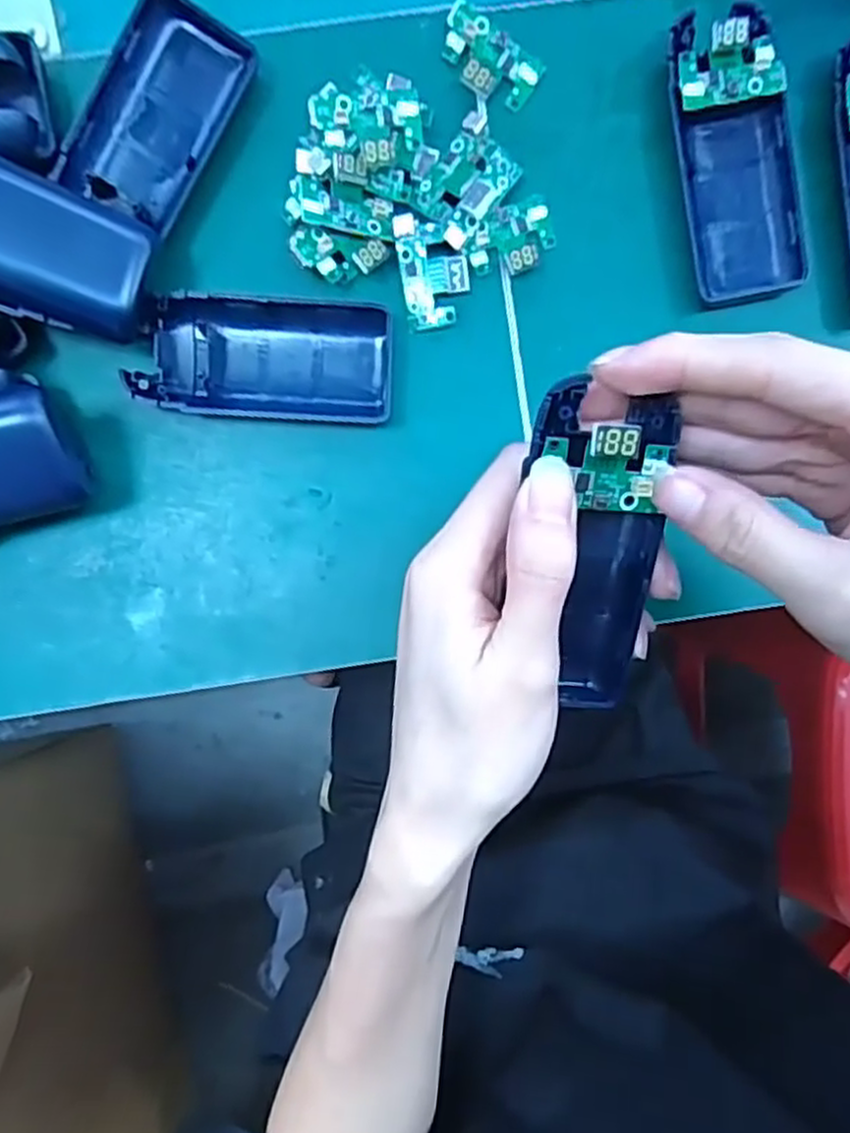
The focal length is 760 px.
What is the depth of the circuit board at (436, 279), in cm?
30.1
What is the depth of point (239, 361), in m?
0.297
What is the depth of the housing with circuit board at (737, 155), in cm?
29.9
